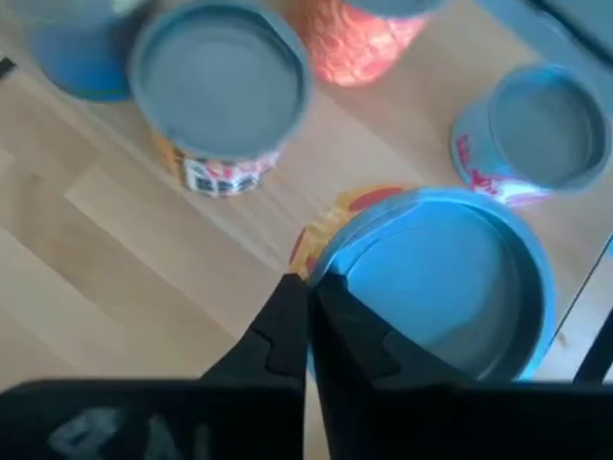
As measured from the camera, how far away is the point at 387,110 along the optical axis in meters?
0.229

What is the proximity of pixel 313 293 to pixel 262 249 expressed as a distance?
10.7 centimetres

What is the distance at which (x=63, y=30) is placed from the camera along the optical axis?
0.434 ft

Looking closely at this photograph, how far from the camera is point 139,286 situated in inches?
12.63

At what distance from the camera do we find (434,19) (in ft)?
0.797

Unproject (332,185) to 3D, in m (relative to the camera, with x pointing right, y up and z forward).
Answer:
(0.013, 0.023, 0.216)

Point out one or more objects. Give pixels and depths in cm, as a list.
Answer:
- upright can (222, 82): 15.2 cm
- white-and-red labelled can (535, 128): 21.5 cm

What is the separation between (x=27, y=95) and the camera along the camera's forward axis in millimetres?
322

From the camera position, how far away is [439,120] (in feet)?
0.771

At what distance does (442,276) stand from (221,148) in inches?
3.32

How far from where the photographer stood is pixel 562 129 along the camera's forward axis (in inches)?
8.53

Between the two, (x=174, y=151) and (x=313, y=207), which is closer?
(x=174, y=151)

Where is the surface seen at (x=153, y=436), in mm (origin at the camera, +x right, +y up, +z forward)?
(-13, -18, 34)

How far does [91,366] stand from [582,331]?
32.2 centimetres

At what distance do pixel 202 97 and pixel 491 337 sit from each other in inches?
4.81

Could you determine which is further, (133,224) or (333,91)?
(133,224)

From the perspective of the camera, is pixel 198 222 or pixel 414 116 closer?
pixel 414 116

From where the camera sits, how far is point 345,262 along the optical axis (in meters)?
0.110
